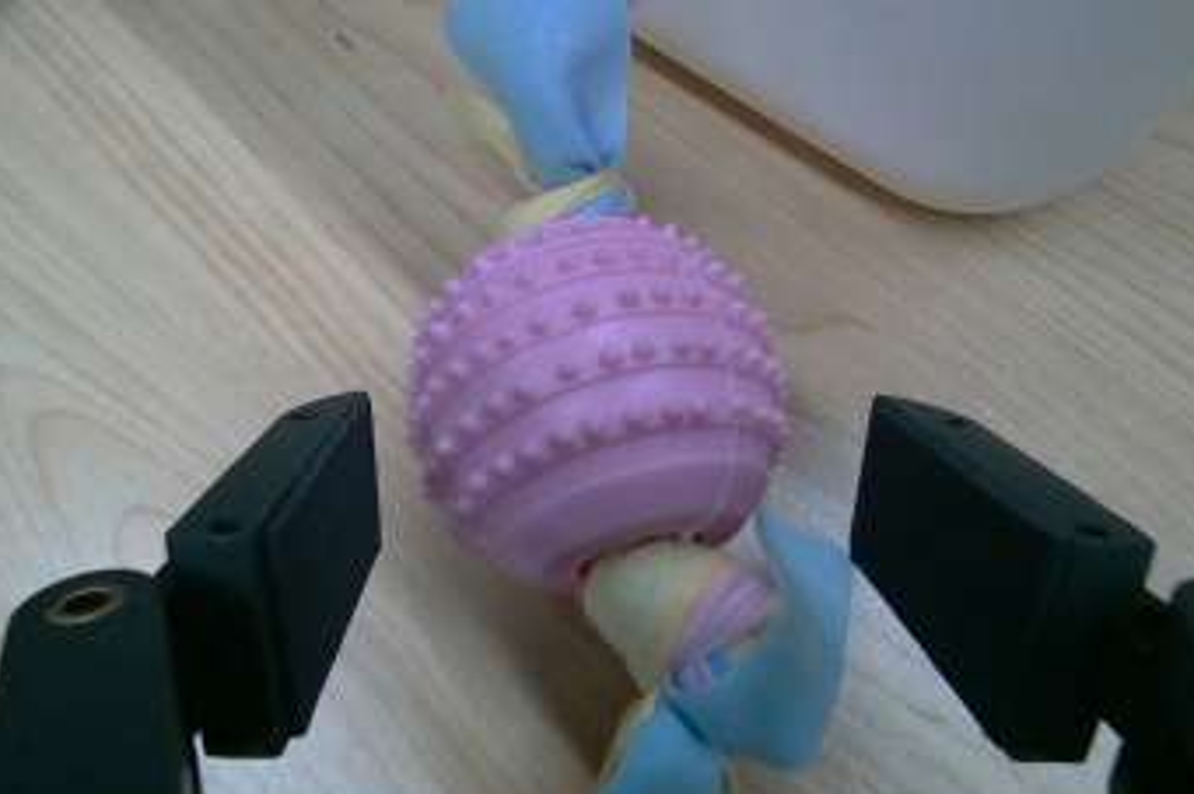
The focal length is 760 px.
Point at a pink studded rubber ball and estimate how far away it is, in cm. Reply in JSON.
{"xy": [600, 383], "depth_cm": 7.8}
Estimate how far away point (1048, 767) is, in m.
0.12
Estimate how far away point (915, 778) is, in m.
0.12
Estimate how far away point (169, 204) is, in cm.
16.9
